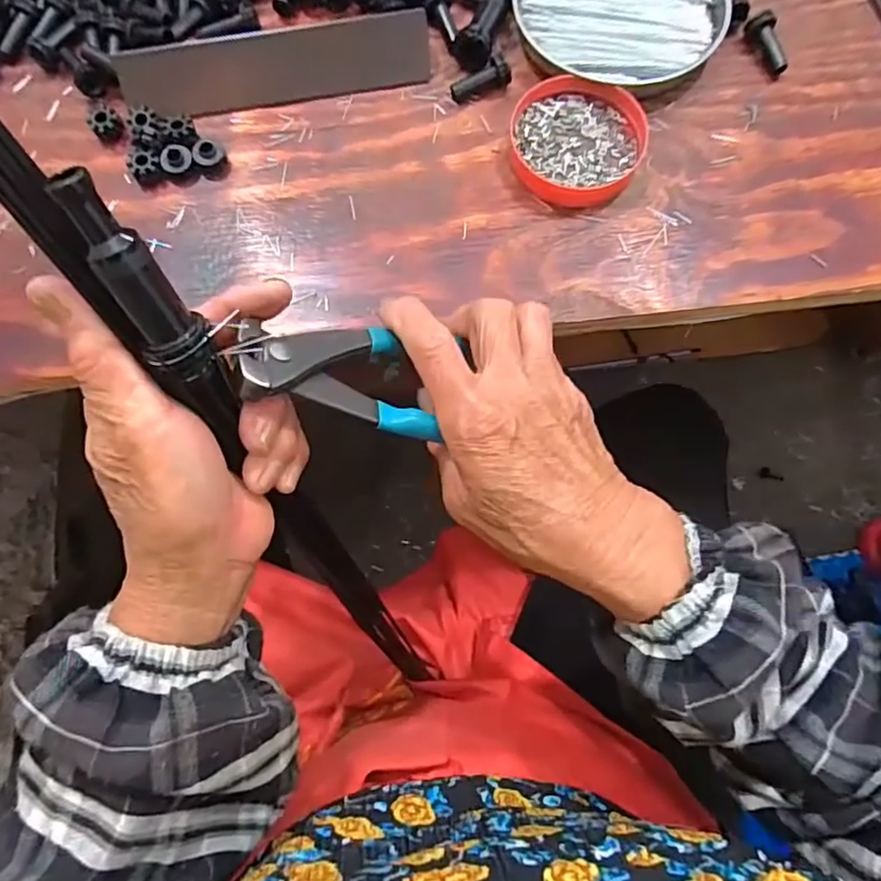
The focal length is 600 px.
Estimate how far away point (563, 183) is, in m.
0.351
